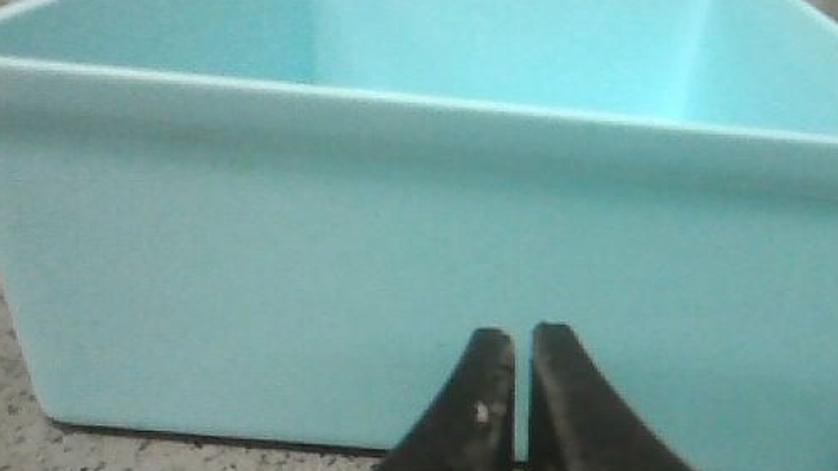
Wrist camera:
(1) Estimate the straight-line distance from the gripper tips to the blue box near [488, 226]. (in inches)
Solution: 3.0
